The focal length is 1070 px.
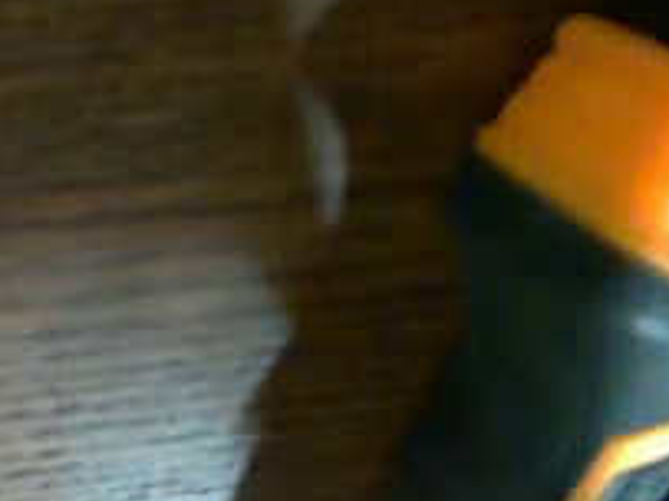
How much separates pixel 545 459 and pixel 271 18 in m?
0.04

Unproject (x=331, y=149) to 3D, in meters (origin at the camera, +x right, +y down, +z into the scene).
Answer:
(-0.001, -0.007, 0.083)

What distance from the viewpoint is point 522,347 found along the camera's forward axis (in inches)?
2.99

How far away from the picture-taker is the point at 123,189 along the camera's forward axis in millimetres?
78

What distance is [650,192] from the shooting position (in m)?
0.07

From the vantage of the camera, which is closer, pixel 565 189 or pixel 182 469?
pixel 565 189

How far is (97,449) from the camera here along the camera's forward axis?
8.8cm

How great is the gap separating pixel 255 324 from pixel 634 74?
0.03 meters

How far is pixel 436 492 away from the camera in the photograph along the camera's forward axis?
0.274ft

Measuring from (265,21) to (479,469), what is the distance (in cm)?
3.5

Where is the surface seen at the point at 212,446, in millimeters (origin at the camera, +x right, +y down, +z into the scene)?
(-10, 17, 92)

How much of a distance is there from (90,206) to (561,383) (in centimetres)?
3.4

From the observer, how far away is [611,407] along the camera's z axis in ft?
0.25

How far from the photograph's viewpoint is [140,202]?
79mm

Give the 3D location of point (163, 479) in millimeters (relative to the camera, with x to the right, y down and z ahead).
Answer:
(-15, 20, 92)

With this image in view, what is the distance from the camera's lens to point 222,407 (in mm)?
90

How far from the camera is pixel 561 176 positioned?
0.07 metres

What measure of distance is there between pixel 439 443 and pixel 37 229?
3.4 centimetres

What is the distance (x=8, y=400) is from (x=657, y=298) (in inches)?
1.85
